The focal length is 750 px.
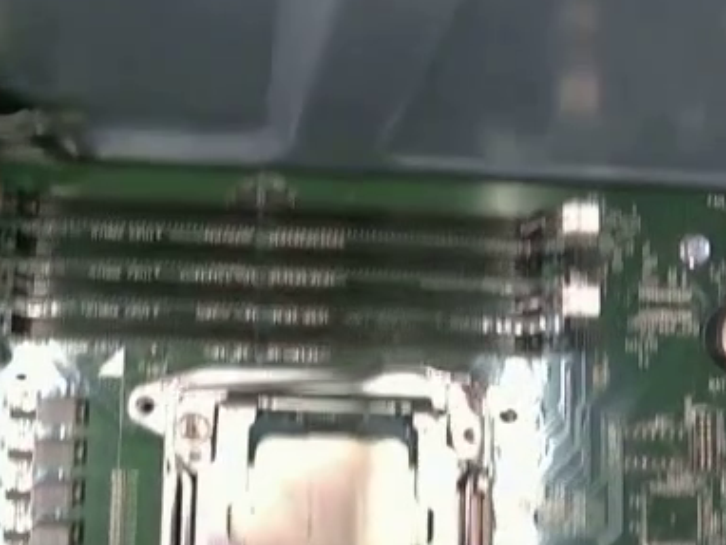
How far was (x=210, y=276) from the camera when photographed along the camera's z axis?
7.70 inches

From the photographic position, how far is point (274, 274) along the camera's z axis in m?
0.198

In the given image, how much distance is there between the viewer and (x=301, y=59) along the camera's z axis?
14.7cm

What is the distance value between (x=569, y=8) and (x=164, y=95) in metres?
0.086

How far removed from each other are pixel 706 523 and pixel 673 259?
0.238 ft

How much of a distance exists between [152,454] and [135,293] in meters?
0.042

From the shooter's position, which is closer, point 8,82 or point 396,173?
point 8,82

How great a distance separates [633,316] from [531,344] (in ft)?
0.103

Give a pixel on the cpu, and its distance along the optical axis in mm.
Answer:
[329,509], 185 mm

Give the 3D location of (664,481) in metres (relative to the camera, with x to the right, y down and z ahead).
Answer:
(0.081, 0.057, 0.210)

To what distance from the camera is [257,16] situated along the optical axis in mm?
132

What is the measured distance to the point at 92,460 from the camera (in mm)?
184

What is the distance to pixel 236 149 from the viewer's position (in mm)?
197

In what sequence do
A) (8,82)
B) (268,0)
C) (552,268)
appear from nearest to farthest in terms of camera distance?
(268,0), (8,82), (552,268)

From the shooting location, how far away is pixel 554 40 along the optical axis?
138 millimetres

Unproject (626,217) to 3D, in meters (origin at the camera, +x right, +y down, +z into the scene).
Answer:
(0.072, -0.015, 0.220)

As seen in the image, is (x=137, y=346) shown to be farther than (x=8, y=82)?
Yes

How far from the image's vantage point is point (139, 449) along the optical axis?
18.7 centimetres
